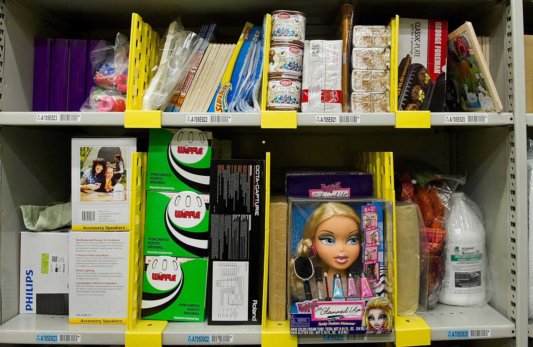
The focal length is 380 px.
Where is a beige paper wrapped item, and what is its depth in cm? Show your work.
Pixel: (277, 259)
Edge pixels: (276, 320), (279, 196)
Span in the image = sqrt((279 - 276)^2 + (320 - 196)^2) = 124 px
True span: about 29.4 cm
Depth = focal length * true span / span in the image = 380 * 29.4 / 124 = 90.1 cm
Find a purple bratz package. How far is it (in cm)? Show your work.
Pixel: (339, 266)
Edge pixels: (338, 199), (340, 333)
Span in the image = sqrt((340 - 338)^2 + (333 - 199)^2) = 134 px
True span: about 31.1 cm
Depth = focal length * true span / span in the image = 380 * 31.1 / 134 = 88.2 cm
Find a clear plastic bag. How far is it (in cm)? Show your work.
Pixel: (432, 219)
Edge pixels: (429, 173), (435, 304)
Span in the image = sqrt((435 - 429)^2 + (304 - 173)^2) = 131 px
True span: about 34.3 cm
Depth = focal length * true span / span in the image = 380 * 34.3 / 131 = 99.5 cm
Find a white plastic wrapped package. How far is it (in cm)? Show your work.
Pixel: (465, 256)
Edge pixels: (463, 192), (467, 305)
Span in the image = sqrt((467 - 463)^2 + (305 - 192)^2) = 113 px
True span: about 28.8 cm
Depth = focal length * true span / span in the image = 380 * 28.8 / 113 = 96.8 cm
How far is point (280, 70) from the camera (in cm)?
90.2
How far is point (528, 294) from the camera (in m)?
0.912
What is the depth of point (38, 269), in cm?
96.9
